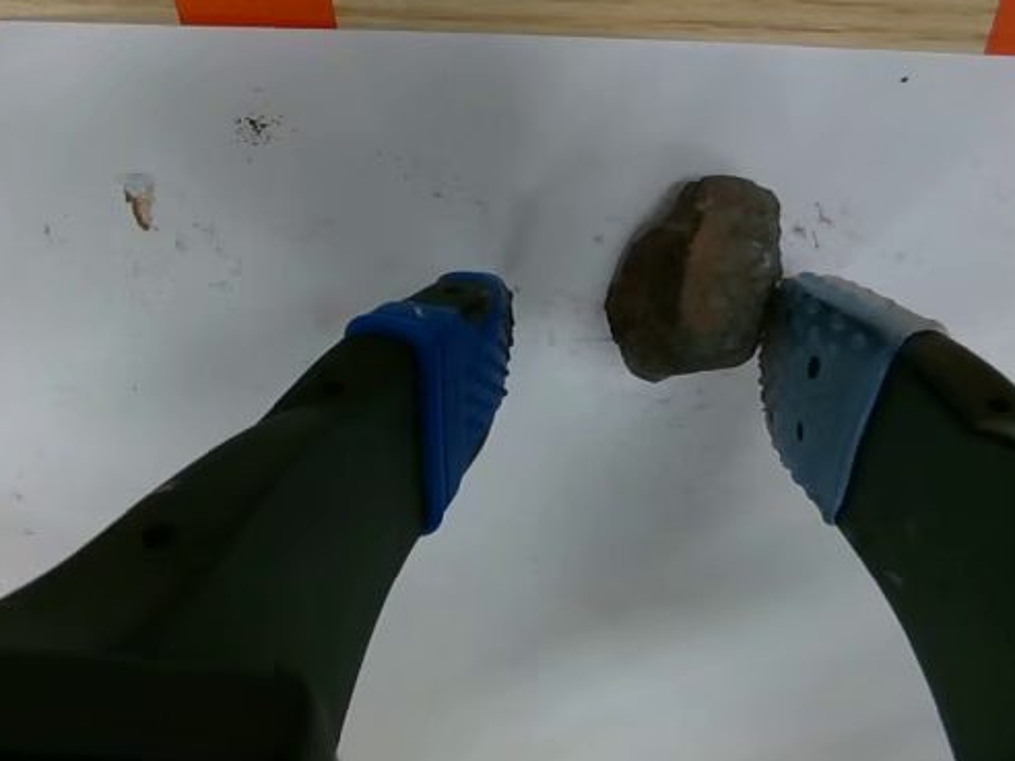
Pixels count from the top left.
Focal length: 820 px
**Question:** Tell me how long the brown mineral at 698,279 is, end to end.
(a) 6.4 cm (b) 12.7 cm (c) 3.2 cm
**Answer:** c

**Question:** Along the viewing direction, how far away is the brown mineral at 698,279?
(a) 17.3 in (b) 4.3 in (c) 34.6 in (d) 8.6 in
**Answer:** b

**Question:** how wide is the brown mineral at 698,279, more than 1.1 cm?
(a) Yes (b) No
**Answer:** a

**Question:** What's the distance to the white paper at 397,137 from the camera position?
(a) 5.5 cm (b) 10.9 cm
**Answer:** b

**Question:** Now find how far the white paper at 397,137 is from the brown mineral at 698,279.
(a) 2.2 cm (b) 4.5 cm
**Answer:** b

